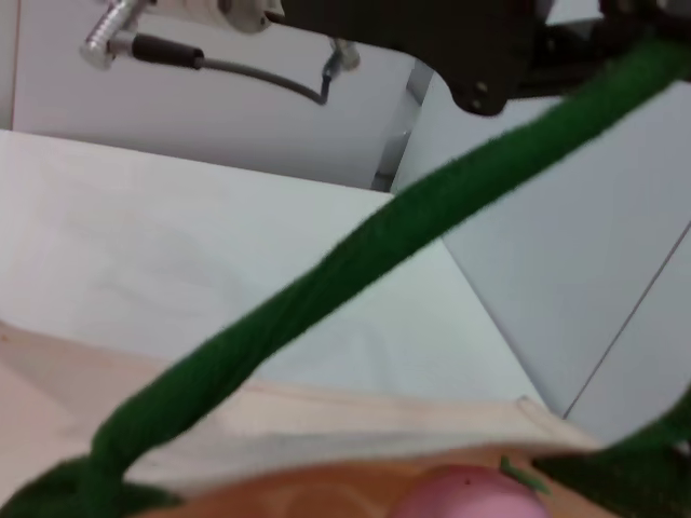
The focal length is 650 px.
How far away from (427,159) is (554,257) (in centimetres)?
26.3

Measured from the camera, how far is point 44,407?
13.91 inches

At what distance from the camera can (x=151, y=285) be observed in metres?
0.477

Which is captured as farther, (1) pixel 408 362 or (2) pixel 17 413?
(1) pixel 408 362

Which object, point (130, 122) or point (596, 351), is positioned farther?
point (130, 122)

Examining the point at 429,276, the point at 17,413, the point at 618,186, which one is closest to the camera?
the point at 17,413

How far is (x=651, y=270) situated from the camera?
1.408ft

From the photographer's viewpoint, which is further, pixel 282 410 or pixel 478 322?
pixel 478 322

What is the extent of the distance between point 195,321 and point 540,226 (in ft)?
0.938

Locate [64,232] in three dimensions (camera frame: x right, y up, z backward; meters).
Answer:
(-0.217, 0.021, -0.496)

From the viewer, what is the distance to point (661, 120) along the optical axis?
1.409ft

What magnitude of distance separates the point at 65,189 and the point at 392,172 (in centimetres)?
40.0

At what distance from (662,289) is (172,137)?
49.4 cm

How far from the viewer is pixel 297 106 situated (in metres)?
0.721

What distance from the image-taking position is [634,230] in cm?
44.5

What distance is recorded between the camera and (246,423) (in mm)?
393

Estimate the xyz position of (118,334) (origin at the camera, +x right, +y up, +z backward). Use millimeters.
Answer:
(-151, -47, -423)

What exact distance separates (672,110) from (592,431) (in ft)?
0.739

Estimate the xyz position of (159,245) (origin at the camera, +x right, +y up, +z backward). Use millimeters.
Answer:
(-154, 12, -523)

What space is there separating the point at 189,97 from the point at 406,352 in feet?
1.180

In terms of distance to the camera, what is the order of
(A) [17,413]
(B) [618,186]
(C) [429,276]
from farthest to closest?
(C) [429,276], (B) [618,186], (A) [17,413]

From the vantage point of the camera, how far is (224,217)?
1.931ft

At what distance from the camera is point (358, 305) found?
0.537 meters
